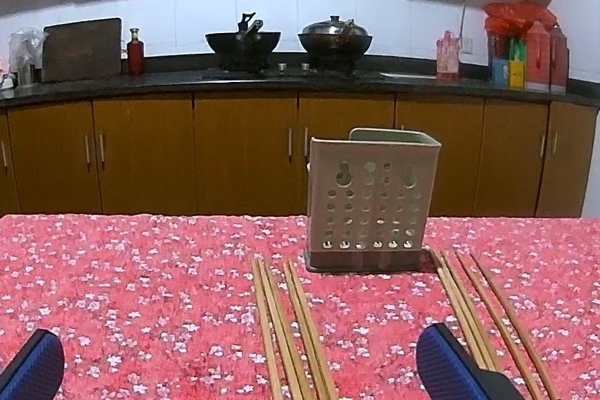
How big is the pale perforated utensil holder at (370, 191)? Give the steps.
Physical size ≈ 15.8 cm
Edges: (371, 272), (375, 129)
Size in pixels = √((375 − 371)² + (272 − 129)²) = 143 px
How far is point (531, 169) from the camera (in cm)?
160.4
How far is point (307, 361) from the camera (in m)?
0.313
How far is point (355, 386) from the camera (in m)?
0.283
